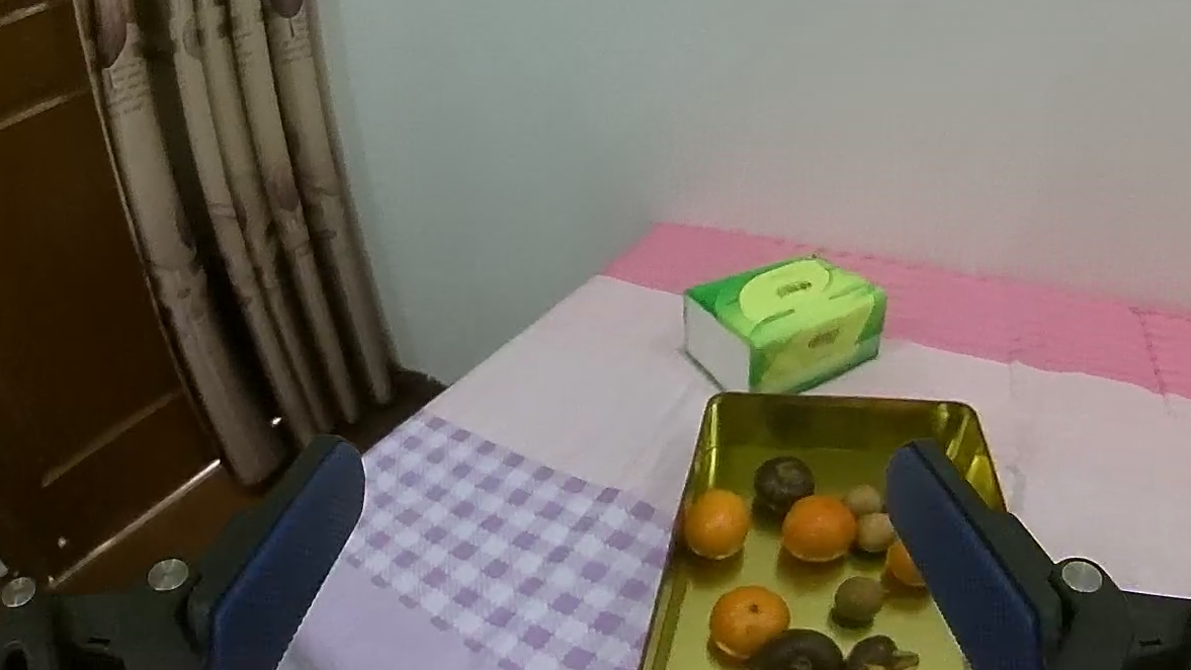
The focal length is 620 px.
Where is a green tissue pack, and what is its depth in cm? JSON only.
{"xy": [780, 329], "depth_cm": 42.5}
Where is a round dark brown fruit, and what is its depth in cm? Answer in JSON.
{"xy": [797, 667], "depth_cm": 22.3}
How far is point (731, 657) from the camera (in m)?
0.263
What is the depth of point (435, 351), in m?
1.171
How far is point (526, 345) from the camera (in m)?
0.541
